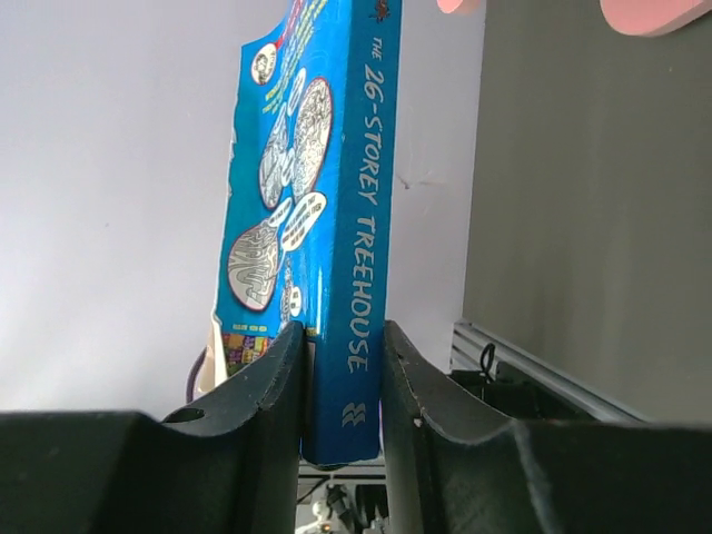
Input: What's the depth to point (221, 33), in cm? No need to be exact. Write numbers in words.
Output: Seventy-three centimetres
Input: distance camera point (498, 333)
(in cm) No need to be exact. Write numbers in words.
Output: Sixty-six centimetres
Input: Which is nearer to the camera, would you say: point (605, 40) or point (56, 106)?
Output: Point (605, 40)
Input: So how far away from us is point (161, 177) in this picture, in cm? No need to be exact. Write numbers in words.
Output: Seventy-four centimetres
Input: what's the real distance point (498, 333) to point (161, 177)
(in cm) No need to be exact. Write numbers in words.
Output: Sixty-one centimetres
Input: Checking: how far is point (567, 316) from my camera right now, in cm? No need to be exact. Write numbers in words.
Output: Forty-nine centimetres
